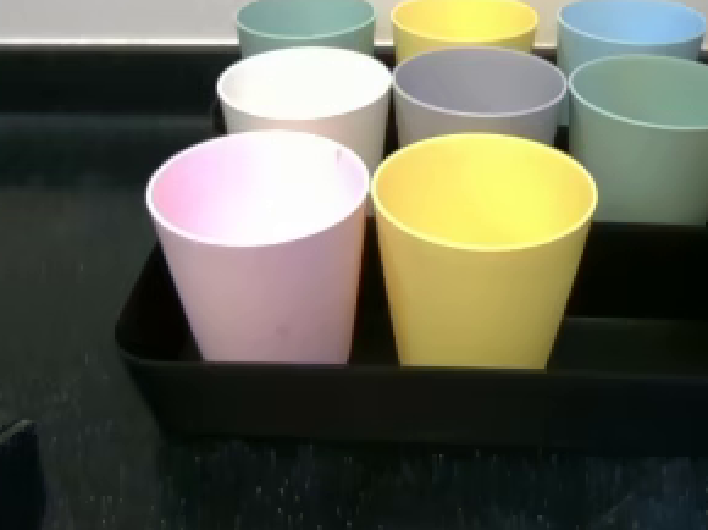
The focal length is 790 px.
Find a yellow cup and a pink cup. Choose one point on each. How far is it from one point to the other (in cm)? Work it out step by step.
Yellow cup: at (482, 196), depth ≈ 30.8 cm
Pink cup: at (260, 191), depth ≈ 30.5 cm
Difference in the image plane ≈ 8.6 cm
Depth difference = 30.8 - 30.5 = 0.3 cm
Distance = √(difference in the image plane² + depth difference²) = √(8.6² + 0.3²) = 8.6 cm
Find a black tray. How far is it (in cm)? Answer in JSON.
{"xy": [650, 394], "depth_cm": 26.3}
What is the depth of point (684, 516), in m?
0.265
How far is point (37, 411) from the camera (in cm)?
31.0
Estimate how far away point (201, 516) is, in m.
0.267
